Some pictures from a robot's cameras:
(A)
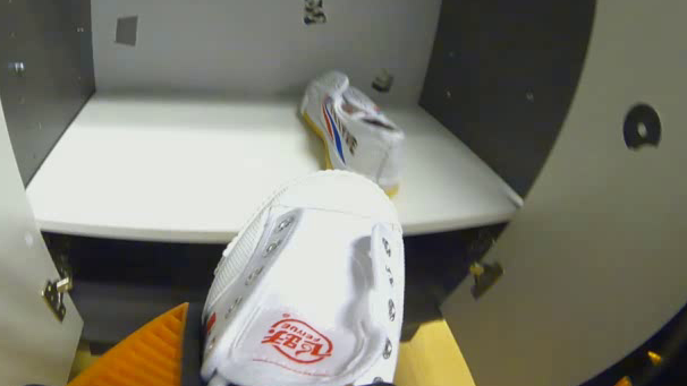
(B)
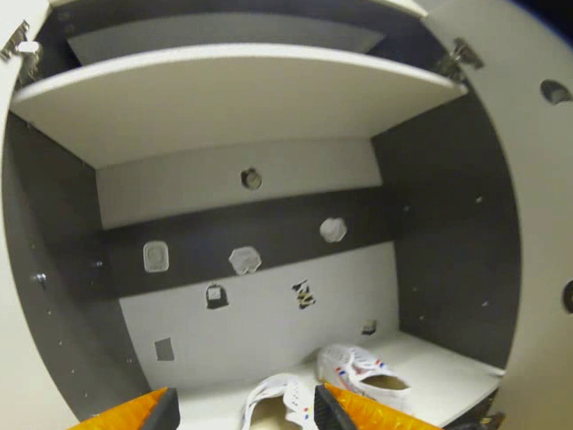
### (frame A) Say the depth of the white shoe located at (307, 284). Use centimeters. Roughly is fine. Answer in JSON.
{"value_cm": 13}

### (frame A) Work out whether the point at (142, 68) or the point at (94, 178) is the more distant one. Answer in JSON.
{"value": "point at (142, 68)"}

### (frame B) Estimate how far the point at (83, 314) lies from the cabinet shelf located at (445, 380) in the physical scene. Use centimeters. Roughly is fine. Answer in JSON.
{"value_cm": 48}

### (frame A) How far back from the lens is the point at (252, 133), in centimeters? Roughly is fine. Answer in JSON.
{"value_cm": 38}

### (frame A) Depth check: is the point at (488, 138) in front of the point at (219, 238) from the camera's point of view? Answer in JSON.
{"value": false}

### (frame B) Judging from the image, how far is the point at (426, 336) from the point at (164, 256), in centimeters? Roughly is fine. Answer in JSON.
{"value_cm": 47}

